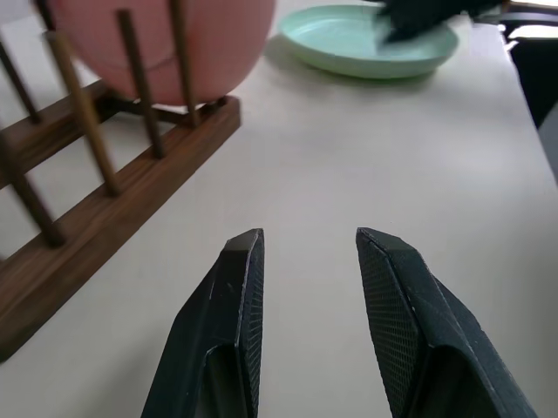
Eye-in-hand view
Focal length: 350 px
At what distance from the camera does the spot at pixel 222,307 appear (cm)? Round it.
6 centimetres
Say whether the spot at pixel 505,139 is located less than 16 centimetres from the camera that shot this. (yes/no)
no
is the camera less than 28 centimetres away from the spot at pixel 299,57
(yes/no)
no
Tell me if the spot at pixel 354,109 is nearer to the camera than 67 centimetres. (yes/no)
yes
